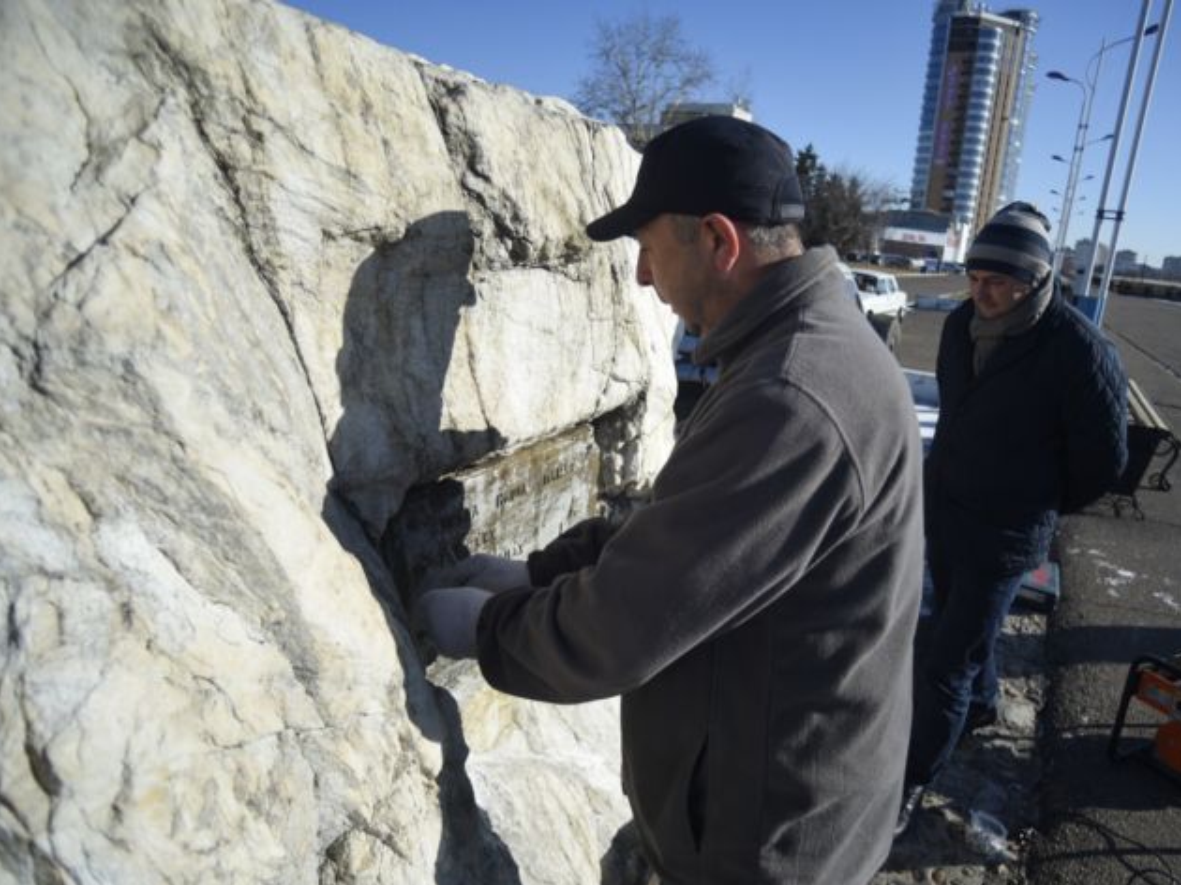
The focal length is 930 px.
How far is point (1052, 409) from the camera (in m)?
2.301
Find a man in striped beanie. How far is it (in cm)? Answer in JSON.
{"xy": [1005, 471], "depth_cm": 232.1}
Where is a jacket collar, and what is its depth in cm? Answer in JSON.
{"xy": [767, 300], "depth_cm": 127.7}
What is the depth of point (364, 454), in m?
1.386
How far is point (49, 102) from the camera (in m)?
1.031
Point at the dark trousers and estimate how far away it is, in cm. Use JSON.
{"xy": [955, 653], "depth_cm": 237.8}
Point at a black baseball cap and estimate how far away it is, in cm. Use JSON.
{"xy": [709, 177], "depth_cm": 128.6}
